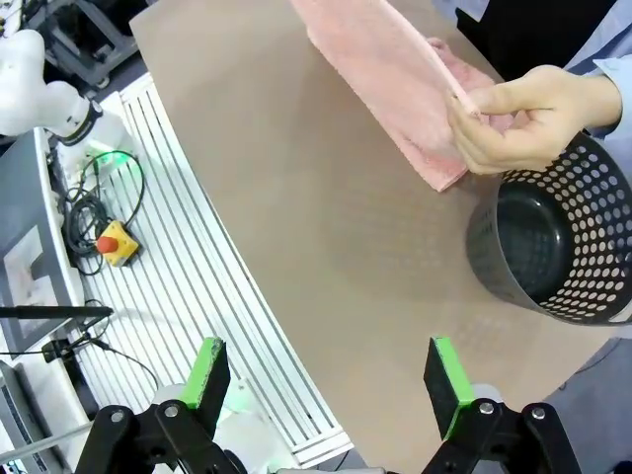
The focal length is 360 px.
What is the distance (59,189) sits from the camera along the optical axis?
793 mm

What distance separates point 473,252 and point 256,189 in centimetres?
36.4

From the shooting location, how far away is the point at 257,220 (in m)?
0.582

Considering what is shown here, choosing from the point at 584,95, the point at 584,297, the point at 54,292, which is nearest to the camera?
the point at 584,95

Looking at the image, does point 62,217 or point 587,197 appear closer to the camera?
point 587,197

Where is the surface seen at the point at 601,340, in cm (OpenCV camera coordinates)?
(51.9, 17.6, 48.8)

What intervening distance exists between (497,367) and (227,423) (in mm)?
499

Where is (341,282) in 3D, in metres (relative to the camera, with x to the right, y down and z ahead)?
(0.035, 0.060, 0.554)

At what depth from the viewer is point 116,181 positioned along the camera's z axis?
2.582 feet

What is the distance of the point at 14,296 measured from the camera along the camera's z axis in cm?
70.6

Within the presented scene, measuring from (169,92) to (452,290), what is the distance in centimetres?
65.5

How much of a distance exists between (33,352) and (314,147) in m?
0.887

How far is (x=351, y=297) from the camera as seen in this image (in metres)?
0.550

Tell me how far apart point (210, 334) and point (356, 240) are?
14.92 inches

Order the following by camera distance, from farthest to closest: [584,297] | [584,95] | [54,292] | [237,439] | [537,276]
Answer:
[54,292]
[237,439]
[537,276]
[584,297]
[584,95]

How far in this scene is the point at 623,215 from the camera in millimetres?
359

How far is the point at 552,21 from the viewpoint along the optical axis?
397 millimetres

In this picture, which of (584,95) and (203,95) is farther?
(203,95)

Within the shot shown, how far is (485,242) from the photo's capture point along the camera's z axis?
406mm

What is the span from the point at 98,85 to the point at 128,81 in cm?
22.1

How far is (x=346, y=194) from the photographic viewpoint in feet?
1.877

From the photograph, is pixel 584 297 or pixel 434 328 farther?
pixel 434 328

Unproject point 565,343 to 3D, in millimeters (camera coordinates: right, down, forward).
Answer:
(428, 171, 498)
